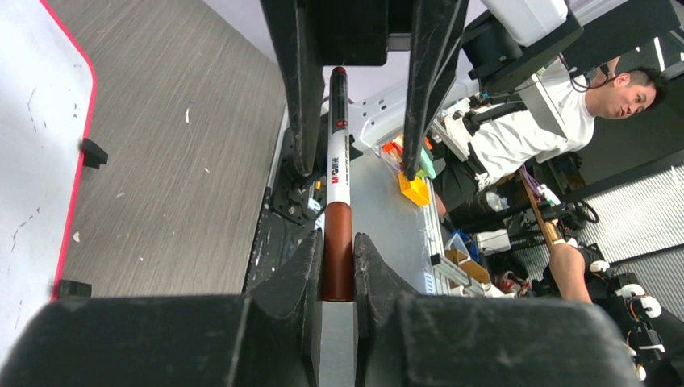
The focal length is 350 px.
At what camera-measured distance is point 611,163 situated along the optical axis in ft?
12.592

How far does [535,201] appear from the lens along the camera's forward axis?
2.751 m

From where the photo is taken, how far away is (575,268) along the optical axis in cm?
94.7

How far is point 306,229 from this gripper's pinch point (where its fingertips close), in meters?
0.447

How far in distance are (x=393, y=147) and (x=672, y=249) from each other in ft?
12.115

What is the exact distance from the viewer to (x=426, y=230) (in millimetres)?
952

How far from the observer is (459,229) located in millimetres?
3411

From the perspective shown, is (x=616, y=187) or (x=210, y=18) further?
(x=616, y=187)

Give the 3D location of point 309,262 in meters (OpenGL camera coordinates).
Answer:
(-0.010, -0.020, -0.104)

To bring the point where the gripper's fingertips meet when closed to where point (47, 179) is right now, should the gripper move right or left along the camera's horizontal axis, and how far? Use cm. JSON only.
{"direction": "left", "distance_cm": 24.7}

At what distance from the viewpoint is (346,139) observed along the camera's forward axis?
16.2 cm

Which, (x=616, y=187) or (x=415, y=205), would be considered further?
(x=616, y=187)

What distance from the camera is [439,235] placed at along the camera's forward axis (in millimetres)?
1010

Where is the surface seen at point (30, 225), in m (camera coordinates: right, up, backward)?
(-0.242, -0.023, -0.268)

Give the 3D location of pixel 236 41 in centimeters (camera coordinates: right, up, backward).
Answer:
(-20.5, 30.1, -67.7)

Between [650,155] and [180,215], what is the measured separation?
15.371 feet

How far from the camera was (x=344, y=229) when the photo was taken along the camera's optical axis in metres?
0.134

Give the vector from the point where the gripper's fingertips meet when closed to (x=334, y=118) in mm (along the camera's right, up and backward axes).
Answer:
(-1, 56, -21)

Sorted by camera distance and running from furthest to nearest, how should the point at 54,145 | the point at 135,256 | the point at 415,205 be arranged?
the point at 415,205 > the point at 135,256 > the point at 54,145

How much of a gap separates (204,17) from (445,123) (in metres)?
1.075

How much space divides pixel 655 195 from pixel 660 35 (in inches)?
142.70

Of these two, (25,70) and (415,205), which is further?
(415,205)

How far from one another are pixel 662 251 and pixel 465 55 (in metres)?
4.004

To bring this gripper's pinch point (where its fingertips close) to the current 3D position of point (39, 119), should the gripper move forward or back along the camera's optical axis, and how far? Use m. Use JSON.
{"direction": "forward", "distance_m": 0.139}

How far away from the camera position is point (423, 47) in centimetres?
14.3

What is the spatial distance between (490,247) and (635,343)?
2.851 metres

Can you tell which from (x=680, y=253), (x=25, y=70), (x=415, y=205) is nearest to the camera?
(x=25, y=70)
